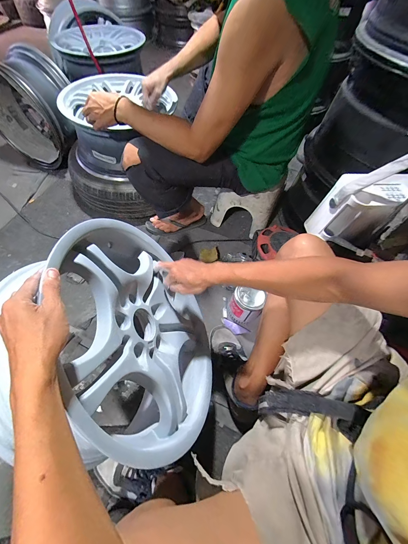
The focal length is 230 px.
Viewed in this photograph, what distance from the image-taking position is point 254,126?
0.58 metres

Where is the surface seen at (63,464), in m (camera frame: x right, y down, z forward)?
(-0.112, 0.152, 0.174)

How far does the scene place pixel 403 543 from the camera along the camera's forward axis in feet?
0.66

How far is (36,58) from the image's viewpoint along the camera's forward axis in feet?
2.65

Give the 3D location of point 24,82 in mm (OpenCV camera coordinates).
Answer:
(-656, -692, 776)

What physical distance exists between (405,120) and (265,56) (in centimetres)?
36.0

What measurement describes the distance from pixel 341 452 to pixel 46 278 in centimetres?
46.0

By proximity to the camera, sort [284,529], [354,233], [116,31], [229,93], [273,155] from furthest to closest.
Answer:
[116,31], [273,155], [354,233], [229,93], [284,529]

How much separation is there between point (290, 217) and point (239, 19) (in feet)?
2.31

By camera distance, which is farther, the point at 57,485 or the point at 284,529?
the point at 284,529

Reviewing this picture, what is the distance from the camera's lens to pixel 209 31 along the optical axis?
689 mm

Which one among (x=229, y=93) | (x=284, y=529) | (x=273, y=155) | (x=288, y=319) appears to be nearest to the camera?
(x=284, y=529)

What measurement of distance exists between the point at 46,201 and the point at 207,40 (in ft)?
2.85

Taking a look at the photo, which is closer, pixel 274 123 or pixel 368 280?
pixel 368 280

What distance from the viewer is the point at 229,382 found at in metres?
0.62

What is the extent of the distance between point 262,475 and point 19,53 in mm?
1443

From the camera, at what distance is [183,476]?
50.7 cm

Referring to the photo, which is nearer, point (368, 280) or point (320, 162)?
point (368, 280)

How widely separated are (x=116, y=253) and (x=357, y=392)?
21.00 inches

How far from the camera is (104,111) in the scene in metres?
0.58

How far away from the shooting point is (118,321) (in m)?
0.44

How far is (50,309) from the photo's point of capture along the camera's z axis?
0.818 ft

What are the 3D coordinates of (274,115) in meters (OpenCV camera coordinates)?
(0.161, -0.368, 0.555)
